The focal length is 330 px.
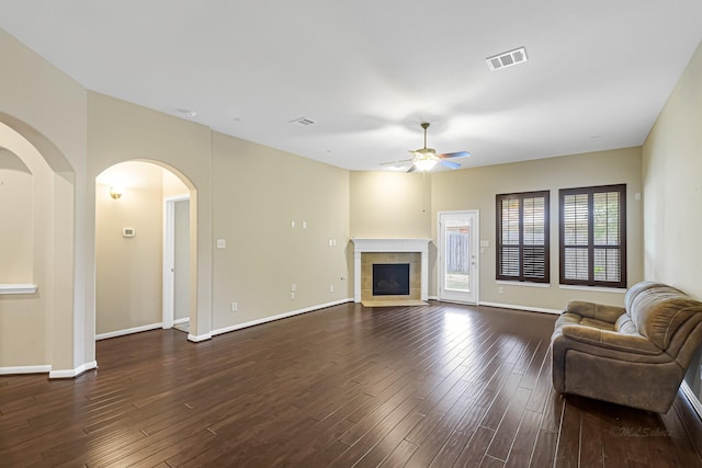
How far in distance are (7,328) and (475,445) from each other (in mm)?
4716

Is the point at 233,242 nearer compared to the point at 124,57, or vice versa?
the point at 124,57

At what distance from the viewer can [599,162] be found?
6133mm

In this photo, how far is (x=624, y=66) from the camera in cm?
315

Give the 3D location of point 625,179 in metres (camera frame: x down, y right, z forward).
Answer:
(-0.97, 4.86, 5.90)

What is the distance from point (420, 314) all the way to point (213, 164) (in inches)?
178

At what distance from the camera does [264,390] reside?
323cm

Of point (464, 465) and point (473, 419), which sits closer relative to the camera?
point (464, 465)

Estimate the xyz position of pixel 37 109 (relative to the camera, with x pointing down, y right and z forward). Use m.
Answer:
(-1.15, -2.87, 3.07)

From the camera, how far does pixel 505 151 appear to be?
6148 millimetres

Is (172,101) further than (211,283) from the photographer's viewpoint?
No

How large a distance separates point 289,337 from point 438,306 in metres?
3.57

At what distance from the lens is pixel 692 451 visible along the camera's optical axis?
7.59 feet

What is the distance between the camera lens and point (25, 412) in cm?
280

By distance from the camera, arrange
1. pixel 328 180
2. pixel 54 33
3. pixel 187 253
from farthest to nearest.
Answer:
pixel 328 180 > pixel 187 253 > pixel 54 33

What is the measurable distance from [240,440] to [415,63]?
344 cm

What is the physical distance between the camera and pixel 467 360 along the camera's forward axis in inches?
159

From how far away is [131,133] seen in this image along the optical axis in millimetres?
4027

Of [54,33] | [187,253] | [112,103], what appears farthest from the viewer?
[187,253]

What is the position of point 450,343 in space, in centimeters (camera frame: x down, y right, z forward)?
(153, 138, 466)

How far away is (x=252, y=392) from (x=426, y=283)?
5361 millimetres

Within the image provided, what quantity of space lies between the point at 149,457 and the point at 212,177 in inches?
145

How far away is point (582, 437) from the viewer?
246 cm
